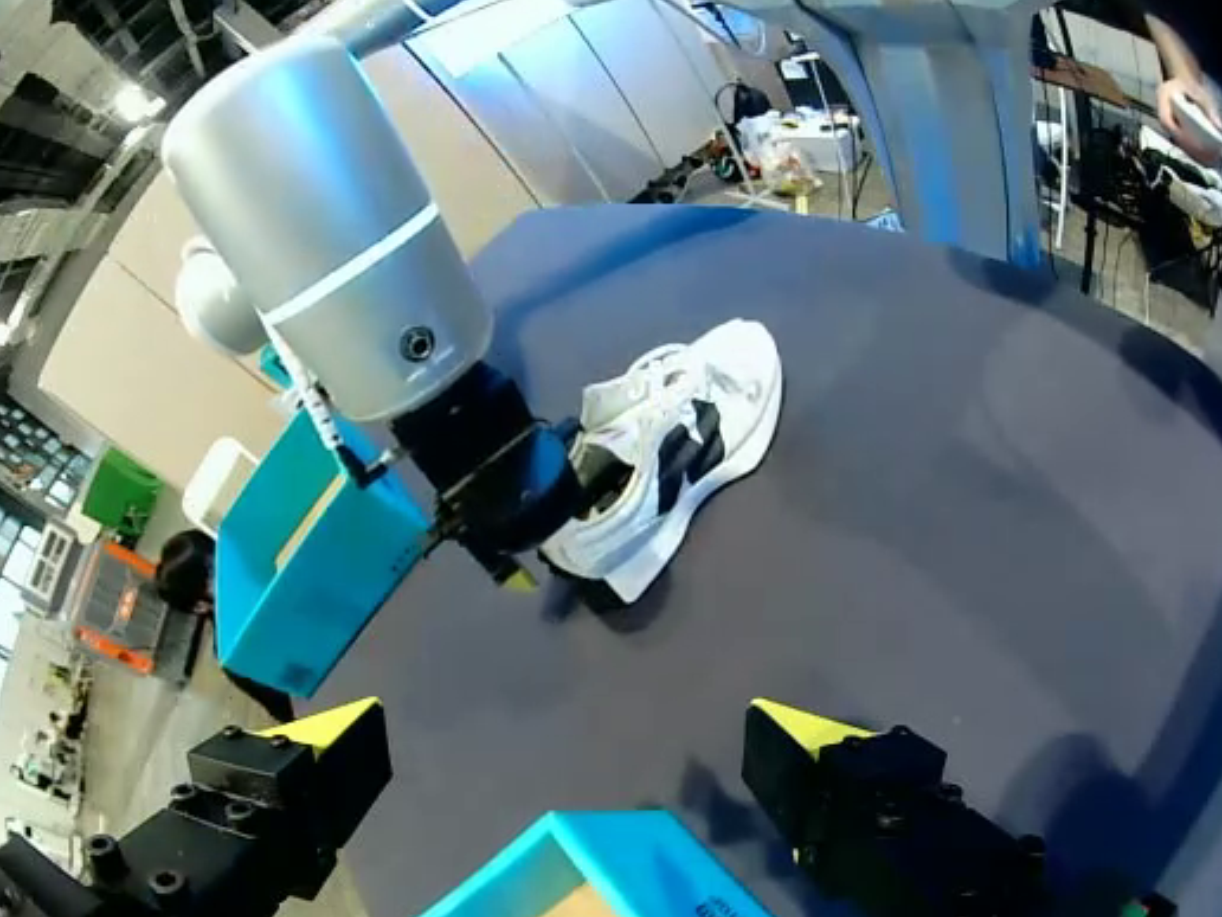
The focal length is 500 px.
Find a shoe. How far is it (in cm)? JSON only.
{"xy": [680, 425], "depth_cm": 37.2}
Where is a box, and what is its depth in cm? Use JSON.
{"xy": [645, 856], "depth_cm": 22.2}
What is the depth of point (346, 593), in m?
0.555
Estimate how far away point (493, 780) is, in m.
0.393
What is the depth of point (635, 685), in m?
0.373
